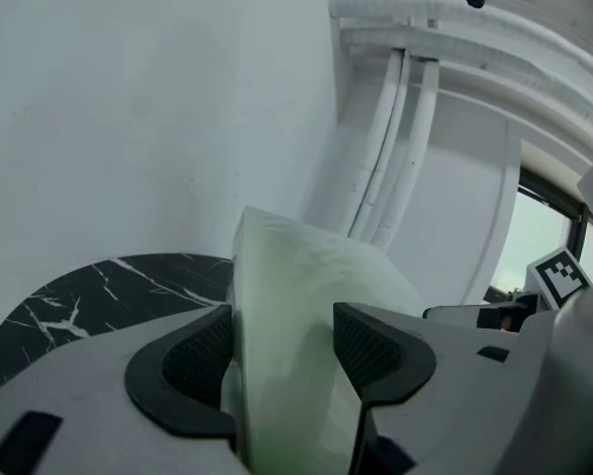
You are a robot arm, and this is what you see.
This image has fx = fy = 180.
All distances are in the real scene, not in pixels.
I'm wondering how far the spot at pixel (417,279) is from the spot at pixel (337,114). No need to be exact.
105cm
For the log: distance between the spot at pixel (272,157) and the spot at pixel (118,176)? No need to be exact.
51cm
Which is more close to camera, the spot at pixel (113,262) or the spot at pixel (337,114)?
The spot at pixel (113,262)
